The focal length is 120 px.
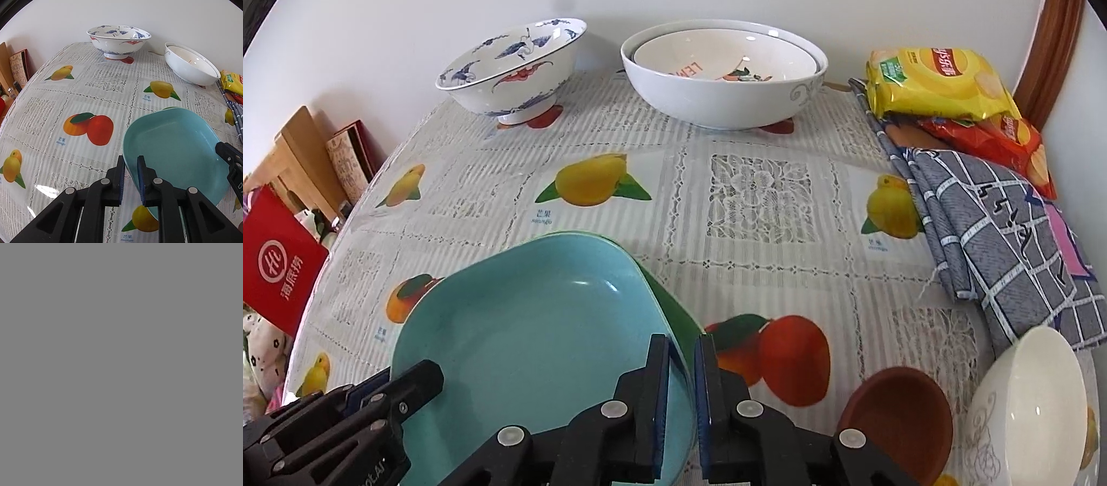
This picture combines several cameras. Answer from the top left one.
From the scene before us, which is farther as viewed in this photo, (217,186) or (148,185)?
(217,186)

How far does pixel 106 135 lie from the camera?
0.173 m

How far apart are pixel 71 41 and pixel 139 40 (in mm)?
332

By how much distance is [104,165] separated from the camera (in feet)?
0.489

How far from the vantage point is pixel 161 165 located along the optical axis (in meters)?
0.122

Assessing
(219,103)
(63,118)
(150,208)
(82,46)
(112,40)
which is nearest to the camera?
(150,208)

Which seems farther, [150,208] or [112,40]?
[112,40]

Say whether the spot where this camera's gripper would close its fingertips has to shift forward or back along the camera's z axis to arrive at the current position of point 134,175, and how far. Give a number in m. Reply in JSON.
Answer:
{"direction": "back", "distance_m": 0.023}

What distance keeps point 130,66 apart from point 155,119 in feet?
0.647

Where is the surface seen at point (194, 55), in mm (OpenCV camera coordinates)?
(256, -247, 307)

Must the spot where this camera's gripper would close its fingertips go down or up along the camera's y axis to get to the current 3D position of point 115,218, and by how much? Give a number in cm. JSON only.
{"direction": "down", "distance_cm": 8.0}

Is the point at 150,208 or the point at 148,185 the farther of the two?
the point at 150,208

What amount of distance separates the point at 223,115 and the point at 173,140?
246 millimetres

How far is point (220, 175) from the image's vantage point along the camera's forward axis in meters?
0.102

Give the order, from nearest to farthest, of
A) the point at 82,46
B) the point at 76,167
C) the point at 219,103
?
1. the point at 76,167
2. the point at 219,103
3. the point at 82,46

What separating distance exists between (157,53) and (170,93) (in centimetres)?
23.5

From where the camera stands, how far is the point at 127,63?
29.2 cm

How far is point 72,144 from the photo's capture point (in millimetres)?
160

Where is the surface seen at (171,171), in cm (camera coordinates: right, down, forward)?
(5.9, 6.0, 11.9)

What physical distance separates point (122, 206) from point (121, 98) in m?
0.178

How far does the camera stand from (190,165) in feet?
0.400

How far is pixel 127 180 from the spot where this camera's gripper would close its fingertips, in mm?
37

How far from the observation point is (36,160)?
138 mm

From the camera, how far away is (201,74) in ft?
0.702

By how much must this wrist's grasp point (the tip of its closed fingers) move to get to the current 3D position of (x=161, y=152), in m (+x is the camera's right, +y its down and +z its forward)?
(0.038, -0.007, 0.003)

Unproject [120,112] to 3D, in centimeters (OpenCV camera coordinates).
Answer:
(-0.1, -1.5, 19.7)
